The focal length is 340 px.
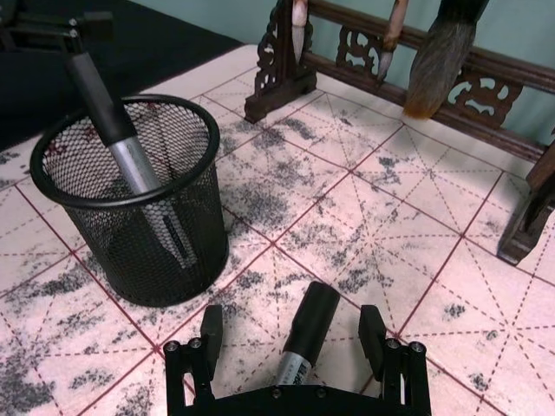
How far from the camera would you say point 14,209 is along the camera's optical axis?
0.865 feet

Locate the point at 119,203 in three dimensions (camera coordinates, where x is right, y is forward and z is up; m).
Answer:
(-0.064, 0.138, 0.002)

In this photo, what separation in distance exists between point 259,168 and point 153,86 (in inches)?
7.61

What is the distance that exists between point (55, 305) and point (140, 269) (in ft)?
0.25

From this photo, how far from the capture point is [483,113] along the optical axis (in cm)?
24.3

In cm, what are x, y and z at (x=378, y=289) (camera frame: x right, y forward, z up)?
(6.7, 22.2, -5.3)

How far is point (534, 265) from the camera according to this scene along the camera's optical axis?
0.772 ft

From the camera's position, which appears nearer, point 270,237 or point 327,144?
point 270,237

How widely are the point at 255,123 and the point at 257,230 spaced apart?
139 mm

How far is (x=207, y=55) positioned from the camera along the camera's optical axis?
1.485ft

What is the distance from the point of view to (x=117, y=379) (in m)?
0.18

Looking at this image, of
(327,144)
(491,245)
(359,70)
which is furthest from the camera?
(327,144)

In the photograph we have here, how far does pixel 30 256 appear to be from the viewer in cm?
23.4

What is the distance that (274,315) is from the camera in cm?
21.0

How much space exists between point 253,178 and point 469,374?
20.1 cm

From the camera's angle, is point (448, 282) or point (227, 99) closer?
point (448, 282)

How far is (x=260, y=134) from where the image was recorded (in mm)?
334
